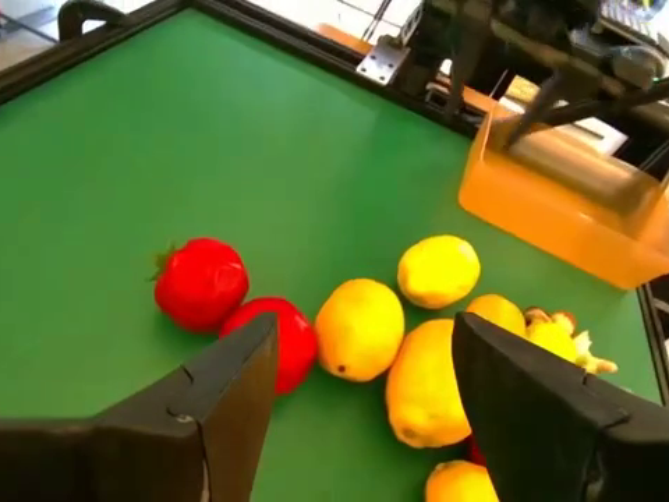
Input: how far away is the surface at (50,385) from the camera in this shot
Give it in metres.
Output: 0.281 metres
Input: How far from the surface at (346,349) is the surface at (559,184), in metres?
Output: 0.502 metres
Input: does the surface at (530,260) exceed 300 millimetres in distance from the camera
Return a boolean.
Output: true
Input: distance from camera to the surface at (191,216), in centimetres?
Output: 40.8 centimetres
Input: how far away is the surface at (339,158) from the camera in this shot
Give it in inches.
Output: 21.1 inches
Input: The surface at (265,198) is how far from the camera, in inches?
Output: 17.8 inches
